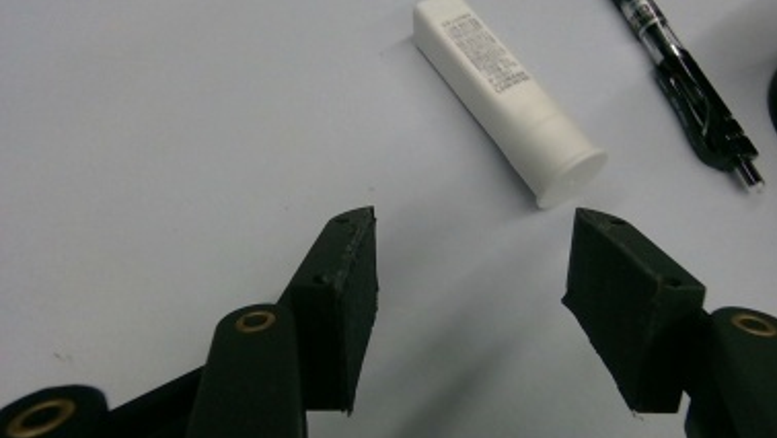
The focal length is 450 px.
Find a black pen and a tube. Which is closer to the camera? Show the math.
Black pen: pixel (679, 66), depth ≈ 17.2 cm
Tube: pixel (506, 93), depth ≈ 14.8 cm
Comparison: 14.8 < 17.2
Answer: tube
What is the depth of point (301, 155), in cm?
16.4
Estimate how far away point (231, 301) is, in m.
0.141
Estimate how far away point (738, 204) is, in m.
0.157
